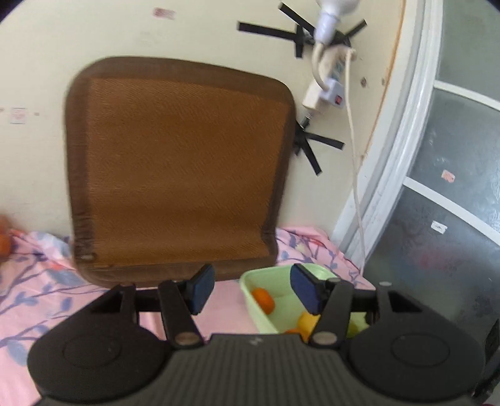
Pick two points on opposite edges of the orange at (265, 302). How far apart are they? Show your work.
Actual size ≈ 3.9 cm
Endpoints: (255, 288), (272, 311)
Size in the image = √((272 - 255)² + (311 - 288)²) = 29 px
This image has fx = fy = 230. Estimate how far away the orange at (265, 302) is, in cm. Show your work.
Depth = focal length × actual size / size in the image = 230 × 3.9 / 29 = 30.9 cm
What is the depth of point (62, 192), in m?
0.269
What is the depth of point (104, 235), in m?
0.321
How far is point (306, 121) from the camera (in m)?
0.425
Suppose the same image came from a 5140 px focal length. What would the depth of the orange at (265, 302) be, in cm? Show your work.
Depth = focal length × actual size / size in the image = 5140 × 3.9 / 29 = 691.2 cm
